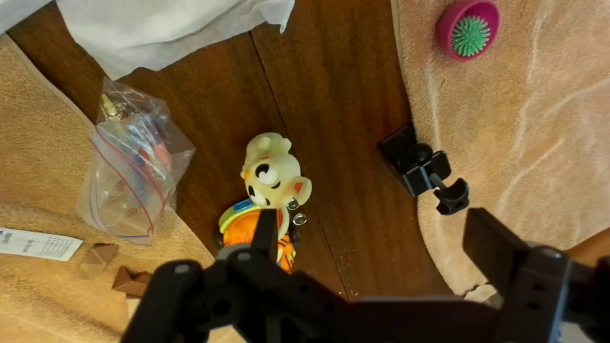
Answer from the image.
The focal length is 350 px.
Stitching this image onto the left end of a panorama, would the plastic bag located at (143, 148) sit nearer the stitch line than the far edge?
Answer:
no
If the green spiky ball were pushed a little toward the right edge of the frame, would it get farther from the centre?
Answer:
yes
